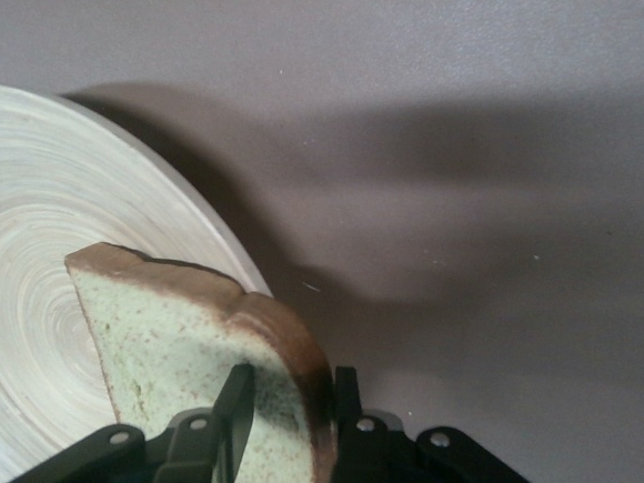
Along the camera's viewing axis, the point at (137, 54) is 19.7 cm out.
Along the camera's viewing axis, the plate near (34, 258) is 23.5 cm out.
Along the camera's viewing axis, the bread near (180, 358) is 17.1 cm out.
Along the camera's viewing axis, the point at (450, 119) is 16.0 cm out.
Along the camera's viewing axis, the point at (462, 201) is 16.8 cm out.
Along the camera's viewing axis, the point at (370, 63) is 16.4 cm out.
